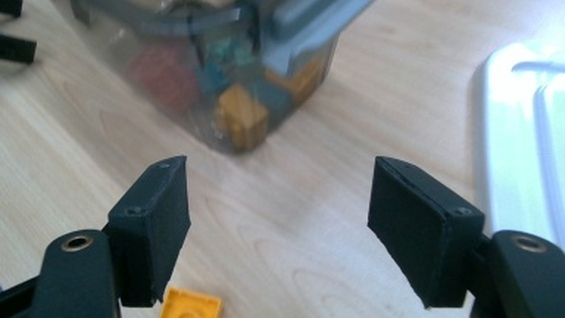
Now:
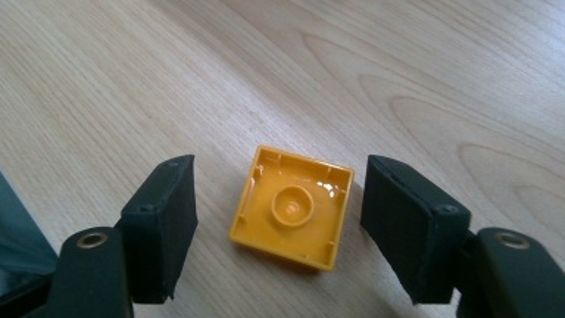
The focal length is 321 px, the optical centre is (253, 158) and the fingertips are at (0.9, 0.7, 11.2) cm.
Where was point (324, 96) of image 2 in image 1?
[216, 242]
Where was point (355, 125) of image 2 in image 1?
[233, 261]
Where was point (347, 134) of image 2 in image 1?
[228, 268]
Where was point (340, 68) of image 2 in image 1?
[227, 221]
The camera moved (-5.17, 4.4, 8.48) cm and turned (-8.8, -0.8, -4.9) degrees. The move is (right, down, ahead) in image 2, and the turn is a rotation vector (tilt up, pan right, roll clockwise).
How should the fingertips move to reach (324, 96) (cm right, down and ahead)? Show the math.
In image 1: (216, 242)
Lens distortion: small
Without the rotation = (216, 242) rotated by (8.8, 0.8, 4.9) degrees = (217, 188)
Disparity in x = 217 - 324 = -107 px
Pixels from centre = 217 - 253 = -36 px
Depth = (focal length * move right - pixels from centre * move ahead) / disparity = (321 * (-5.17) - (-36) * 8.48) / (-107) = (-1659.57 - (-305.28)) / (-107) = -1354.29 / (-107) = 12.7 cm
Right of the camera = (x - centre x) * depth / focal length = (324 - 253) * 12.7 / 321 = 2.8 cm
Down from the camera = (y - centre y) * depth / focal length = (96 - 158) * 12.7 / 321 = -2.5 cm
Offset = (right, down, depth) - fingertips = (2.8, -2.5, 12.7) - (0.9, 0.7, 11.2) = (1.9, -3.2, 1.5) cm
Between the fingers? no
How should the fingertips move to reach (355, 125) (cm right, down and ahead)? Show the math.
In image 1: (233, 261)
Lens distortion: small
Without the rotation = (233, 261) rotated by (8.8, 0.8, 4.9) degrees = (232, 207)
Disparity in x = 232 - 355 = -123 px
Pixels from centre = 232 - 253 = -21 px
Depth = (focal length * move right - pixels from centre * move ahead) / disparity = (321 * (-5.17) - (-21) * 8.48) / (-123) = (-1659.57 - (-178.08)) / (-123) = -1481.49 / (-123) = 12.0 cm
Right of the camera = (x - centre x) * depth / focal length = (355 - 253) * 12.0 / 321 = 3.8 cm
Down from the camera = (y - centre y) * depth / focal length = (125 - 158) * 12.0 / 321 = -1.2 cm
Offset = (right, down, depth) - fingertips = (3.8, -1.2, 12.0) - (0.9, 0.7, 11.2) = (2.9, -1.9, 0.8) cm
Between the fingers? maybe
